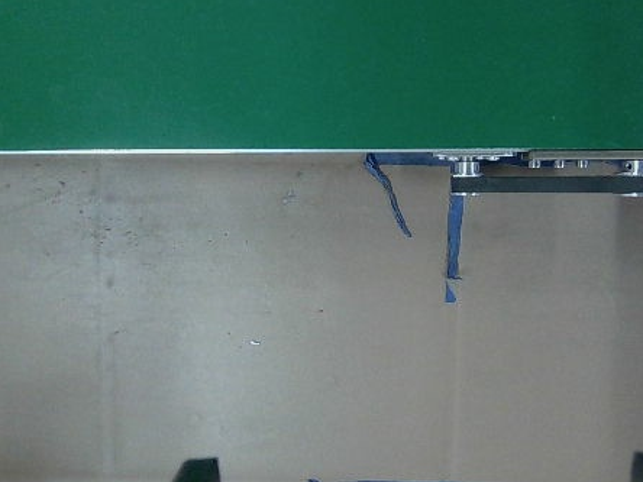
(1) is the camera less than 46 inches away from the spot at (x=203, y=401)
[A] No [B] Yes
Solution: B
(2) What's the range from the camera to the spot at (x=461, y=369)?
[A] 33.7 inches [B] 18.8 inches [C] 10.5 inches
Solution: B
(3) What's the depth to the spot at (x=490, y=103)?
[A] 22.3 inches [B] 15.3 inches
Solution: B
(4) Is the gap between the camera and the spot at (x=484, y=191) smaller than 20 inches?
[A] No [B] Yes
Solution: B
